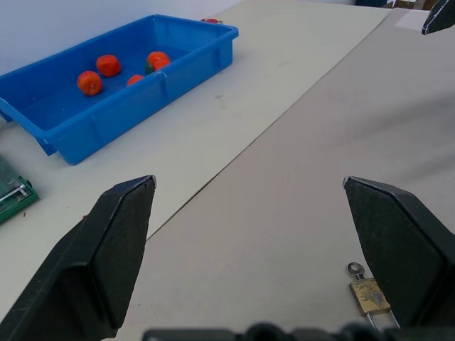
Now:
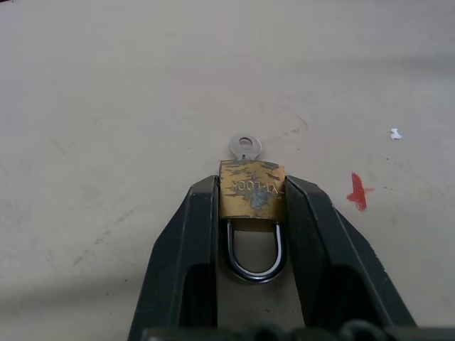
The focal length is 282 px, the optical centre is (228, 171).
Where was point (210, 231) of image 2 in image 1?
on the gripper
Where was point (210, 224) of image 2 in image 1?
on the gripper
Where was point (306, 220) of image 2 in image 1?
on the gripper
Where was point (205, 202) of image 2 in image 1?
on the gripper
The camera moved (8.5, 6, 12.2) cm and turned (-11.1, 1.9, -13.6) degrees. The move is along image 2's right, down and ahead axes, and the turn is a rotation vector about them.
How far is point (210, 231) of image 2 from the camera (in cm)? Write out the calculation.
Same point in image 1: it moves with the camera, so can't triangulate
Depth by eye: about 6.5 cm
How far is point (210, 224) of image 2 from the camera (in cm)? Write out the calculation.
Same point in image 1: it moves with the camera, so can't triangulate
Depth by eye: about 6.7 cm
